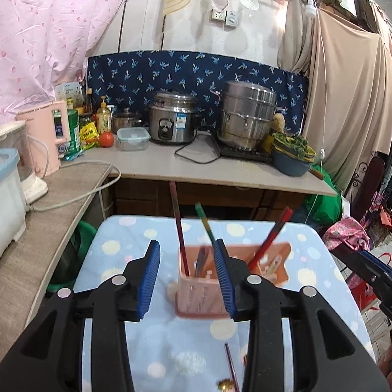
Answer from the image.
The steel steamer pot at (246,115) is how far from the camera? 76.2 cm.
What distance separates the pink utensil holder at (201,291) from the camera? 24.0 cm.
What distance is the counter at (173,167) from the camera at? 72.1 cm.
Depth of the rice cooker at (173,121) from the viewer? 83.2 cm.
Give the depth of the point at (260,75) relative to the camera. 96.1 cm.
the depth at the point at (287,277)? 27.2 cm.
